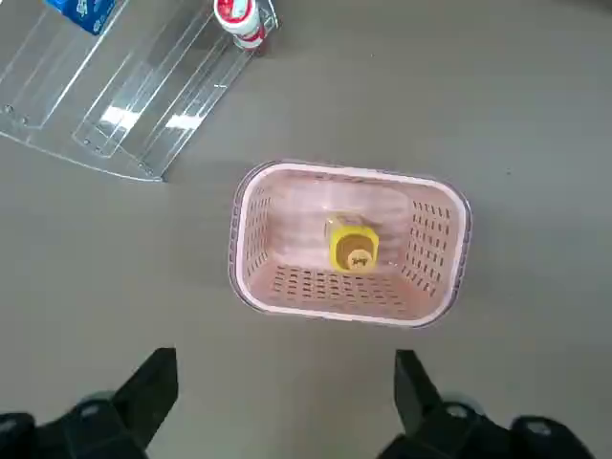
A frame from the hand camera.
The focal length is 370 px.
Q1. What's the distance to pixel <460, 445> from the camera position, in mm? Number only.
A1. 83

Q2. depth of pixel <398, 239>
Give it in mm. Number only.
A2. 640

Q3. Say the depth of pixel <156, 229>. Give it in mm. Number only.
A3. 640

Q4. How far away from the viewer does pixel <541, 290> sit, in mm? Number only.
A4. 663

Q5. how far away is pixel <129, 114> from the camera in this shot
Give it in mm. Number only.
A5. 598

Q6. More than 900 mm between the camera and pixel <468, 17>? (yes/no)
A6. no

Q7. How far off is pixel <543, 222> from whoever took this picture, in mm? Number only.
A7. 641

Q8. I need the actual distance from pixel <468, 17> to pixel <156, 229>, not the on-screen one. Give it in mm. Number only.
A8. 617

